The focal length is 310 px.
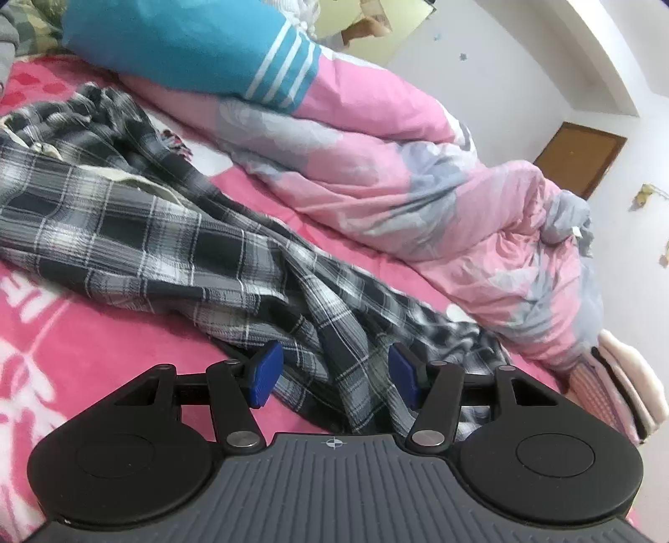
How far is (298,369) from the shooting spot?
17.5cm

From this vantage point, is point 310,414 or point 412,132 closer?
point 310,414

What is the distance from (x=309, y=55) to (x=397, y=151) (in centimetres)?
22.1

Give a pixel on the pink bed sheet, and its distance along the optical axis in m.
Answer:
(84, 346), 0.108 m

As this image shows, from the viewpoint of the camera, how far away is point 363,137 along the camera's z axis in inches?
17.97

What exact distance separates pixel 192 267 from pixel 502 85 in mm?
2837

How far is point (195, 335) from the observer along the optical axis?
0.16 meters

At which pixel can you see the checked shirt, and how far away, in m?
(137,234), 0.163 m

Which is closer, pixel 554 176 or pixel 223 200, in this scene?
pixel 223 200

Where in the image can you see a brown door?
(581, 156)

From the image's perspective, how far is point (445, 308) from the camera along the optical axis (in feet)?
1.66

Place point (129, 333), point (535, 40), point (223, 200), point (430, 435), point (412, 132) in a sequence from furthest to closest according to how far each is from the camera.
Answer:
point (535, 40) → point (412, 132) → point (223, 200) → point (129, 333) → point (430, 435)

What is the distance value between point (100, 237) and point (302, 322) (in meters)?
0.13

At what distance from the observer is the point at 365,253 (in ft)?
1.51

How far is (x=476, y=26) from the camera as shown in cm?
175.2

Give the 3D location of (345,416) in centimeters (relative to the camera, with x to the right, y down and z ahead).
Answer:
(0.5, 8.6, 17.5)

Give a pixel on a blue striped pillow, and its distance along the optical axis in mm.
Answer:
(188, 46), 300 mm

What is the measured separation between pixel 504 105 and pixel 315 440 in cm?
288.4

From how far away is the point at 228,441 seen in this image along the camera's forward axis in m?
0.06

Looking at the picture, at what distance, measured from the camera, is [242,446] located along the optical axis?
6.2 centimetres

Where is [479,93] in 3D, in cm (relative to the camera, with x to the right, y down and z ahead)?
(116.4, -147.2, 207.0)
